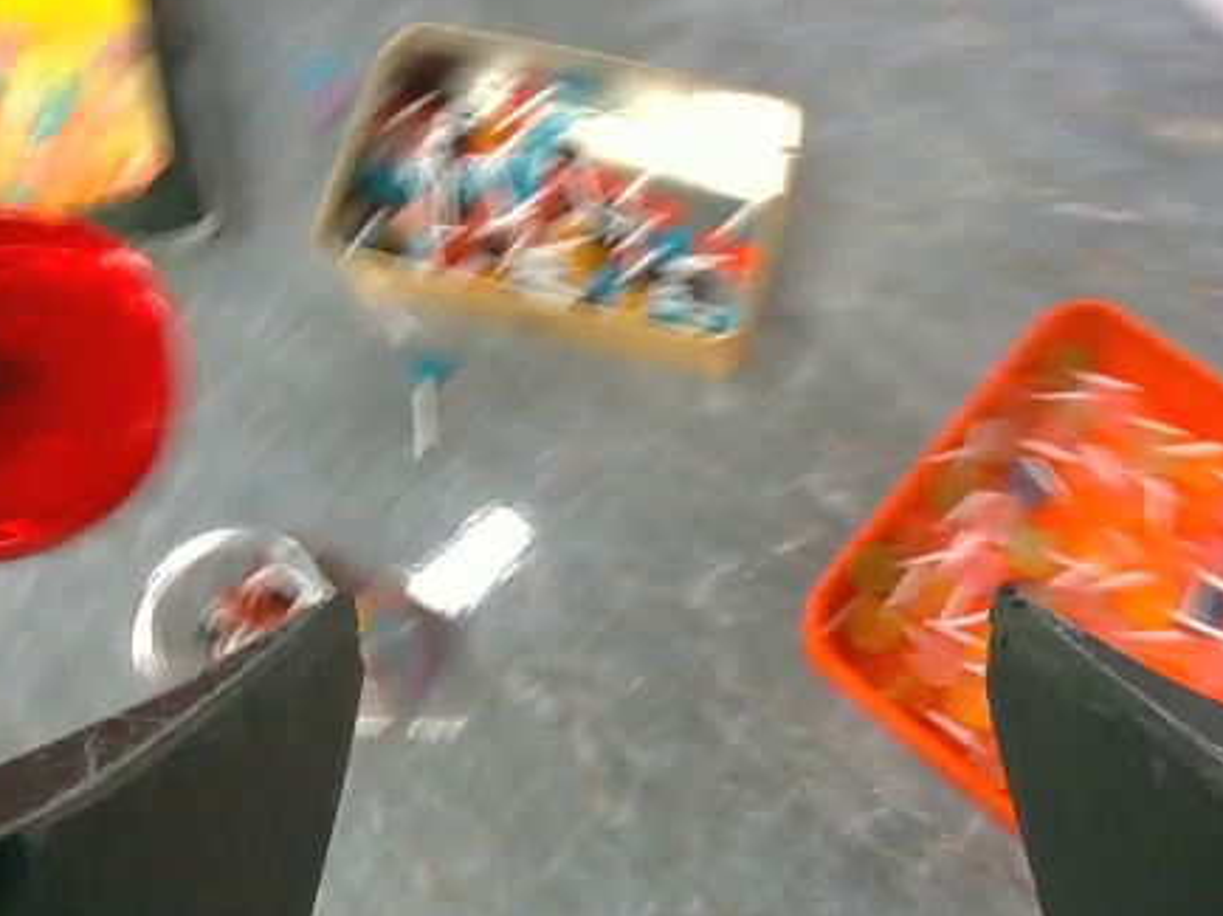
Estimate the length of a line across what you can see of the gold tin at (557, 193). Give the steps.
Real span ≈ 20.2 cm
Edges: (344, 149), (783, 241)
Span in the image = √((783 - 344)² + (241 - 149)²) = 449 px
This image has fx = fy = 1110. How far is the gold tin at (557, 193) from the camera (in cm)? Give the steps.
Distance from the camera = focal length · real span / span in the image = 1110 · 20.2 / 449 = 49.9 cm
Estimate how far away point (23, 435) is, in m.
0.194
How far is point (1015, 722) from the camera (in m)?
0.138
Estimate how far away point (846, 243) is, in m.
0.515
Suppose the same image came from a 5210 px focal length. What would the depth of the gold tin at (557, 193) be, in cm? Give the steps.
Distance from the camera = focal length · real span / span in the image = 5210 · 20.2 / 449 = 234.4 cm
